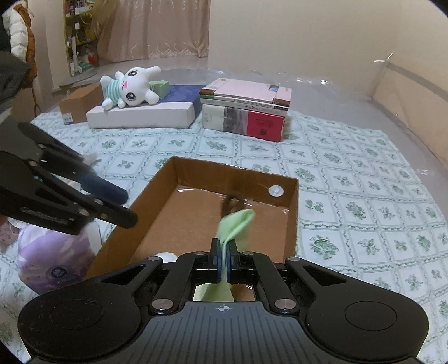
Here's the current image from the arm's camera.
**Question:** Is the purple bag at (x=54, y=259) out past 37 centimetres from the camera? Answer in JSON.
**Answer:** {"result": false}

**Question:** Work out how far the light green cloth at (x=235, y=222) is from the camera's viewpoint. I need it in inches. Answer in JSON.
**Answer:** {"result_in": 5.1}

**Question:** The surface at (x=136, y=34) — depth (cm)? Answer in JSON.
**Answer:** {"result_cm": 154.3}

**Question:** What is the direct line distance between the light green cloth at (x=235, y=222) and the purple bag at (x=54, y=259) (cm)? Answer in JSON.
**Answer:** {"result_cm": 23.8}

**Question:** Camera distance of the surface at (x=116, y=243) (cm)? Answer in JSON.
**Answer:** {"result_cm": 23.2}

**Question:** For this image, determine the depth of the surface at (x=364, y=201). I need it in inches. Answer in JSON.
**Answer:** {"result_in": 14.9}

